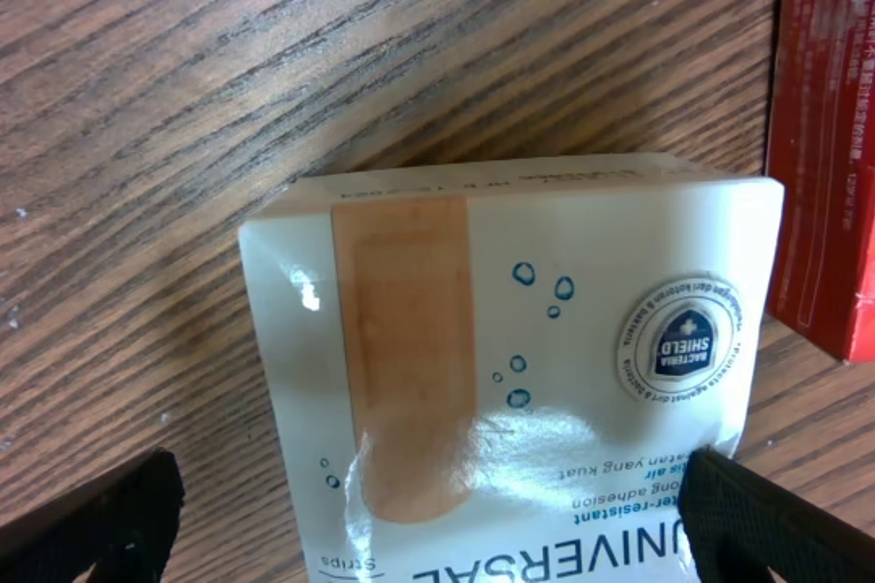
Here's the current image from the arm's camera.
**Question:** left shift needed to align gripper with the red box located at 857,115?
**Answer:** no

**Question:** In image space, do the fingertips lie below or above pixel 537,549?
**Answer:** above

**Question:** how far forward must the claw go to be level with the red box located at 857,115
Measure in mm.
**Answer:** 16

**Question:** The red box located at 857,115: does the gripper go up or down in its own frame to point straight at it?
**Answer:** up

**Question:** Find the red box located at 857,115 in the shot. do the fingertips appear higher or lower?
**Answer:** lower

